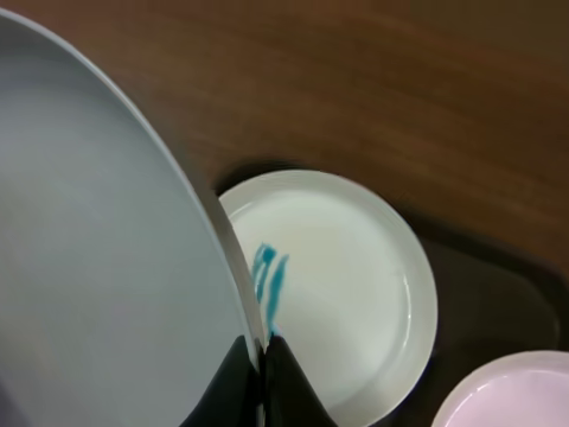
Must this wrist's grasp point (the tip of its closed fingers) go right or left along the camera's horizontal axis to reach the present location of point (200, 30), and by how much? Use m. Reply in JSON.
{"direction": "left", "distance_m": 0.079}

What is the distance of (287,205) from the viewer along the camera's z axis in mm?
297

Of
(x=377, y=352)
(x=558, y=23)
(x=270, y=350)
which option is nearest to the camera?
(x=270, y=350)

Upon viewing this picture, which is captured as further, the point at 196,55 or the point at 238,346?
the point at 196,55

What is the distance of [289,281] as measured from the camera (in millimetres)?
289

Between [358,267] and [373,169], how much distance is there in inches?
3.81

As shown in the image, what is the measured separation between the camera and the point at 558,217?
34.7 centimetres

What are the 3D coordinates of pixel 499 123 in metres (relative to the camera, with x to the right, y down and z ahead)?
(0.205, -0.086, 0.380)

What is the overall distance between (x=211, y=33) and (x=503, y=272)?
1.128 feet

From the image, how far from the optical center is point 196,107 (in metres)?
0.347

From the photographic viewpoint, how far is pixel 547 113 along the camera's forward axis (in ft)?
1.285

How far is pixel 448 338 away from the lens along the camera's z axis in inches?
11.55

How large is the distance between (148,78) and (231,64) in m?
0.080

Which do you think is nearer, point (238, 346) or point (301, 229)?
point (238, 346)

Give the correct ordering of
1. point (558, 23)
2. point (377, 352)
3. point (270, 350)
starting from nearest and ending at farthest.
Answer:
1. point (270, 350)
2. point (377, 352)
3. point (558, 23)

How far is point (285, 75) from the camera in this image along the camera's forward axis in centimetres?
37.3

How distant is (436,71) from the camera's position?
396mm

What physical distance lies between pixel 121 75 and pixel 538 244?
1.307 feet

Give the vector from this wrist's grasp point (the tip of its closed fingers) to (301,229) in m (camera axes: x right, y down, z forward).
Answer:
(0.019, -0.022, 0.204)

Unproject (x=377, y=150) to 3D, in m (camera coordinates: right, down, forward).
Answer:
(0.083, -0.057, 0.353)

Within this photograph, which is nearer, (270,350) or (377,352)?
(270,350)

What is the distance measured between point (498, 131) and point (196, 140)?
0.284 meters

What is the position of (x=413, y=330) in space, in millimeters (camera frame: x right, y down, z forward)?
(89, 81, 272)

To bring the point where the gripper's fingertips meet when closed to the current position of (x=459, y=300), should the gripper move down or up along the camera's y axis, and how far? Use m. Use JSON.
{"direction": "down", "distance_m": 0.033}

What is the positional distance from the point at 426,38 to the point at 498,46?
77 millimetres

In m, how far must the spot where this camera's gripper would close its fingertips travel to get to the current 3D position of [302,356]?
0.188

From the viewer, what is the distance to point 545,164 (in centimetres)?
36.8
